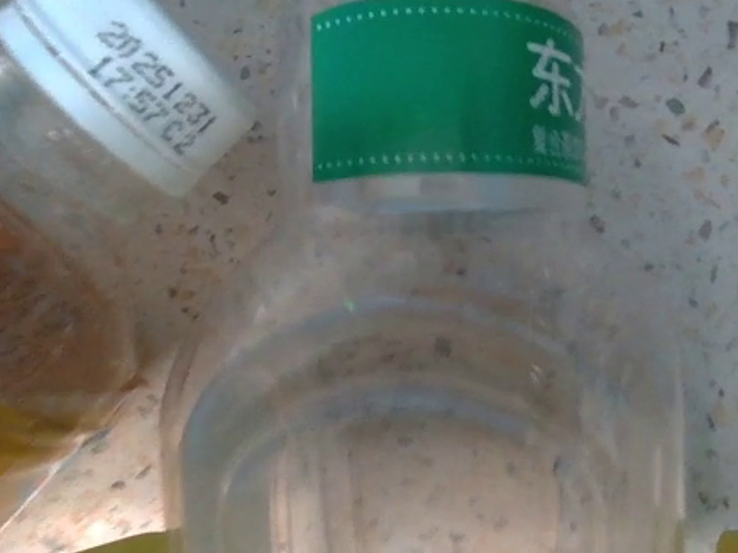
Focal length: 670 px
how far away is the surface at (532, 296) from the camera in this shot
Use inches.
around 4.5 inches
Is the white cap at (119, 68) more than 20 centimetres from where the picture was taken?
no
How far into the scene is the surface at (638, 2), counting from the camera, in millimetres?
around 113 millimetres
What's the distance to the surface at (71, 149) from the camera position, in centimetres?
around 8.3 centimetres
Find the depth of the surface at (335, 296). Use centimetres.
around 11.5 centimetres
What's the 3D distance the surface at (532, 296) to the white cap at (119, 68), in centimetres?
around 7.2 centimetres
